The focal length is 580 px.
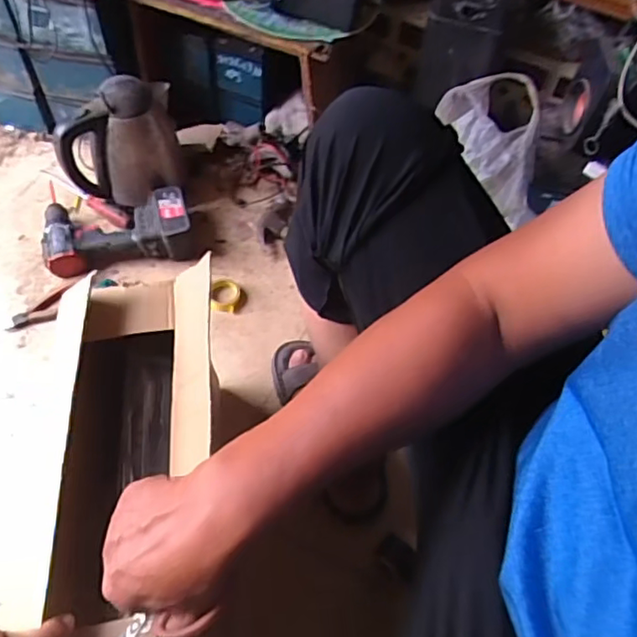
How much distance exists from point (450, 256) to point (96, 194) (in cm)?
73.6

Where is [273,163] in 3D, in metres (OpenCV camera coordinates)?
(-0.087, -0.301, 1.128)

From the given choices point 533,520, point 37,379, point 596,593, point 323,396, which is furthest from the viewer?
point 37,379

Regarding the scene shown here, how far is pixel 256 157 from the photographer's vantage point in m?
1.139

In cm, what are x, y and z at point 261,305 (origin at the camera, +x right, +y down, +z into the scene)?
(-9.7, -2.2, 100.2)

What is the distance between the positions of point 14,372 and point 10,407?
0.202 feet

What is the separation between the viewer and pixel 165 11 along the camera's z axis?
100.4cm

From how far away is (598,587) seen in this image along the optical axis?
317mm

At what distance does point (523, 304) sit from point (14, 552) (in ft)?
2.464

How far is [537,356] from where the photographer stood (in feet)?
1.345

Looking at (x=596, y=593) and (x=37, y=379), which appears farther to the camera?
(x=37, y=379)

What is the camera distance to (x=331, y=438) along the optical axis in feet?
1.266

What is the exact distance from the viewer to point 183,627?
0.411m

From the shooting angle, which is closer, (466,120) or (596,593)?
(596,593)

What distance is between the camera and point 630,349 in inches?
12.03

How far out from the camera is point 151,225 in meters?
0.991

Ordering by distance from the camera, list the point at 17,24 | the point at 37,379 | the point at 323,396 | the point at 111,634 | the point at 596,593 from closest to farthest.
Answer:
the point at 596,593, the point at 323,396, the point at 111,634, the point at 37,379, the point at 17,24

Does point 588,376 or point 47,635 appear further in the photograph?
point 47,635

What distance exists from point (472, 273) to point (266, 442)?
0.582 feet

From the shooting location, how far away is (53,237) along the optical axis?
97.9cm

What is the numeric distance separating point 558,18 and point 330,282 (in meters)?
0.828

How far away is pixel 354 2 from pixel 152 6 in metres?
0.351

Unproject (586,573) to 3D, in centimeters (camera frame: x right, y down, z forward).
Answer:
(14.9, 14.2, 32.3)
